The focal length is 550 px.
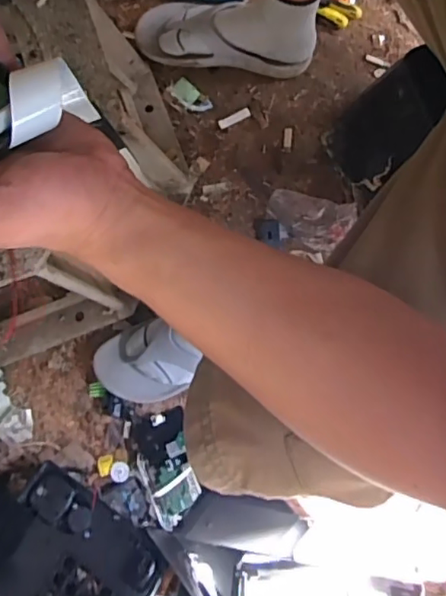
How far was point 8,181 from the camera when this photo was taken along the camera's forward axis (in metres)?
0.23

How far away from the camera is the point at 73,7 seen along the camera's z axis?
0.48m

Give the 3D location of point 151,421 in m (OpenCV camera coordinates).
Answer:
(-0.101, 0.159, 0.827)

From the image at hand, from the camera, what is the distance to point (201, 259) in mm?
278

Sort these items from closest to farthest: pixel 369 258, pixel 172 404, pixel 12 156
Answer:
pixel 12 156 → pixel 369 258 → pixel 172 404

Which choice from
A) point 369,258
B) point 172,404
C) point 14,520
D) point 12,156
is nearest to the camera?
point 12,156

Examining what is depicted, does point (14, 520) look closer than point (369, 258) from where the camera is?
No

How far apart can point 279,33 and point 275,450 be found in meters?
0.60

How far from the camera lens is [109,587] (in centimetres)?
76.6

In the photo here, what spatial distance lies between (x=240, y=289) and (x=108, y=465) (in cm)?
62.6

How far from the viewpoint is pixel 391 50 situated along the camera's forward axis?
82.6cm

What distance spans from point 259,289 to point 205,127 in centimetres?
61.6

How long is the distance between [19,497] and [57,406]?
118mm

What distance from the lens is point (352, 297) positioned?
295mm

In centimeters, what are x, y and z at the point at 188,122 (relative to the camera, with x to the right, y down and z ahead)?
(-5.5, -28.2, 83.4)

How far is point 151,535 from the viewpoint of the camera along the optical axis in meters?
0.79

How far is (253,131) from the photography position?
2.721 ft

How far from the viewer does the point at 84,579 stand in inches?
30.27

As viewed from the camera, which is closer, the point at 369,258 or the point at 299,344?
the point at 299,344

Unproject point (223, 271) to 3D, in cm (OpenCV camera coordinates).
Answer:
(0.0, -1.6, 27.8)

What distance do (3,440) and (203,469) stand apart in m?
0.54

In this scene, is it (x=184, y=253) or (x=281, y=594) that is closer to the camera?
(x=184, y=253)

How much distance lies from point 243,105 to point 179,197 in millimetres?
183
